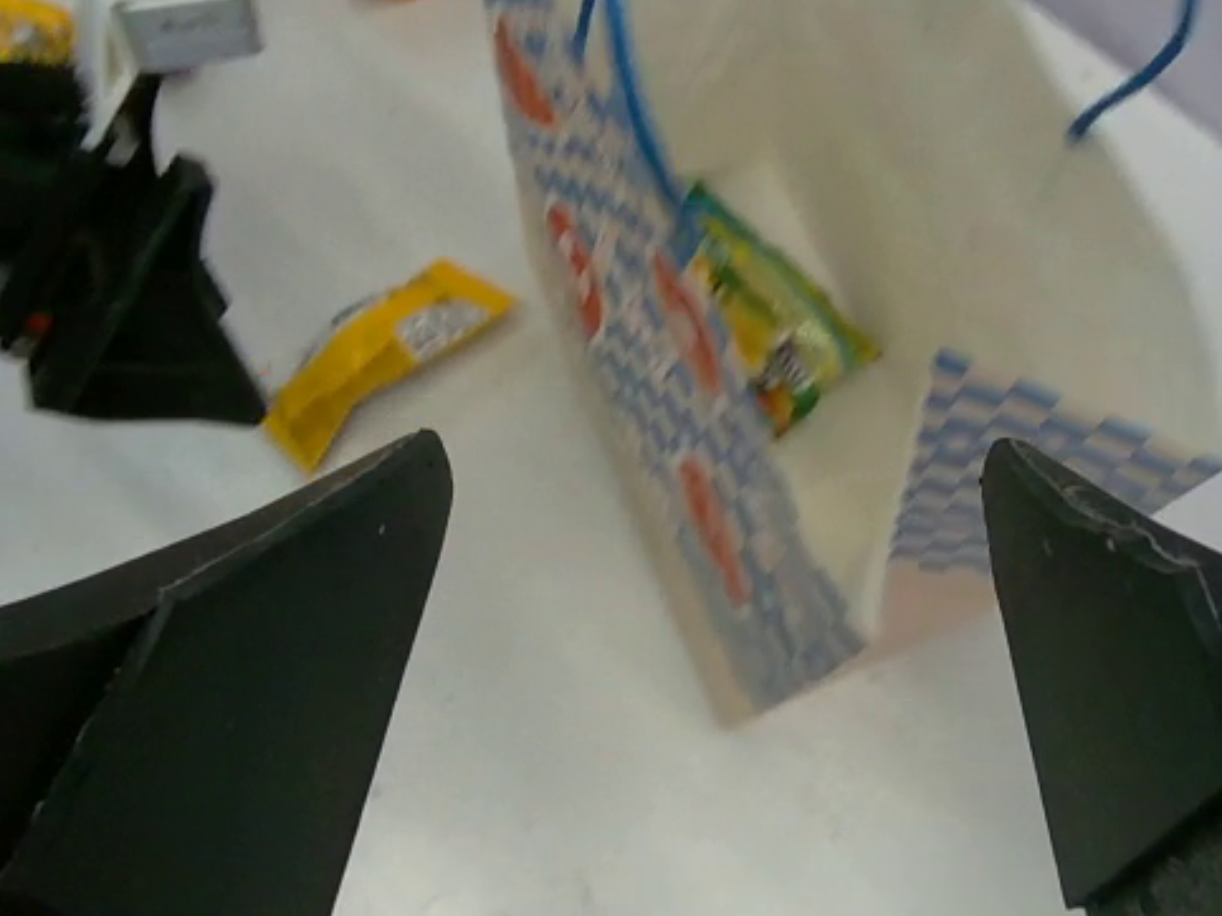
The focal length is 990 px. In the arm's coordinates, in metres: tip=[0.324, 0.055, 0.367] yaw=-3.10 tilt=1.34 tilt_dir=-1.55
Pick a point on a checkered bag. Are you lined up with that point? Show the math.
Checkered bag: pixel (838, 72)
Spot straight below the gripper: (672, 709)
Gap right in the image ≈ 0.058 m
Gap up in the image ≈ 0.244 m
Image right, in the arm's axes = (cos(yaw), sin(yaw)) = (cos(-3.10), sin(-3.10)) = (-0.999, -0.042)
Image up, in the arm's axes = (-sin(yaw), cos(yaw)) = (0.042, -0.999)
Move = gap right × image right + gap up × image up = 0.058 × (-0.999, -0.042) + 0.244 × (0.042, -0.999) = (-0.048, -0.246) m
Goal = tip + move = (0.324, 0.055) + (-0.048, -0.246) = (0.276, -0.191) m
Distance to move = √((-0.048)² + (-0.246)²) = 0.251 m
Lined up (within 0.02 m)? 0.251 ≥ 0.02, so no
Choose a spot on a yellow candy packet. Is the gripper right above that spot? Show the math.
Yellow candy packet: pixel (393, 335)
Spot straight below the gripper: (672, 709)
Gap right in the image ≈ -0.147 m
Gap up in the image ≈ 0.169 m
Image right, in the arm's axes = (cos(yaw), sin(yaw)) = (cos(-3.10), sin(-3.10)) = (-0.999, -0.042)
Image up, in the arm's axes = (-sin(yaw), cos(yaw)) = (0.042, -0.999)
Move = gap right × image right + gap up × image up = -0.147 × (-0.999, -0.042) + 0.169 × (0.042, -0.999) = (0.154, -0.163) m
Goal = tip + move = (0.324, 0.055) + (0.154, -0.163) = (0.478, -0.108) m
Distance to move = √(0.154² + (-0.163)²) = 0.224 m
Lined up (within 0.02 m)? 0.224 ≥ 0.02, so no
